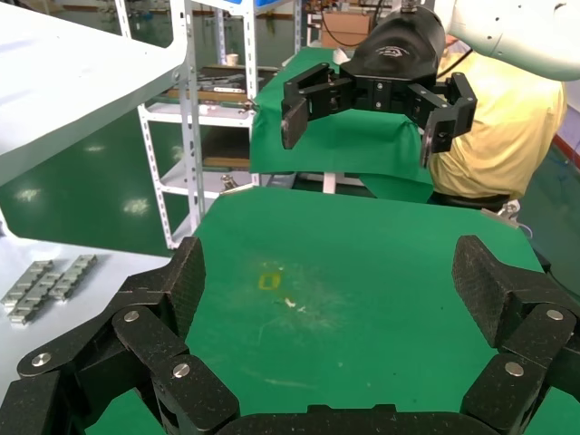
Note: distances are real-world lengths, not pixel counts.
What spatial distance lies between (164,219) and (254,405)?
5.168 ft

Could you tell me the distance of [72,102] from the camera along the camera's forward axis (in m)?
0.436

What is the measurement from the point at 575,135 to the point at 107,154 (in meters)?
3.713

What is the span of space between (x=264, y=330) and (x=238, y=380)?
7.8 cm

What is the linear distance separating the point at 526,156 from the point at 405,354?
103.1cm

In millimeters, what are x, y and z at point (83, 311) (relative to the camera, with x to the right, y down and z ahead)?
(-357, 163, 687)

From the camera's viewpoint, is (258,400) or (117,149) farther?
(117,149)

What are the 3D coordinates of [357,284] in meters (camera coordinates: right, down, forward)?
(0.103, 0.102, 0.599)

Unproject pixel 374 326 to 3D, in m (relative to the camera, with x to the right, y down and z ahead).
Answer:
(0.115, 0.148, 0.529)

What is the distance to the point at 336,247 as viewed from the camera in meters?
0.672

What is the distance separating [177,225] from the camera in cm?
209.3

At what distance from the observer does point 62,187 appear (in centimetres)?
244.5

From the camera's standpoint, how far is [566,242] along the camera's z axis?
228.2 centimetres

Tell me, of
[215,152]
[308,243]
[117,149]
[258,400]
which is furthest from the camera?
[117,149]

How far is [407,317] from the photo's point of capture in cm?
54.5

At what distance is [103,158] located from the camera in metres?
2.789

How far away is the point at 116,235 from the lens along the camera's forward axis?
2.077 m

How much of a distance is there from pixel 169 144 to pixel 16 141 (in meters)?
2.648

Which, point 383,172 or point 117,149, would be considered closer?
point 383,172

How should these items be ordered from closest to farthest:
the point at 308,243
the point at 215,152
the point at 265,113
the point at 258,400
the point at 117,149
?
the point at 258,400
the point at 308,243
the point at 265,113
the point at 215,152
the point at 117,149

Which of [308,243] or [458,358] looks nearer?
[458,358]

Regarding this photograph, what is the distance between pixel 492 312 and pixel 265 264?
1.694 feet

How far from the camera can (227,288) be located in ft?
1.908
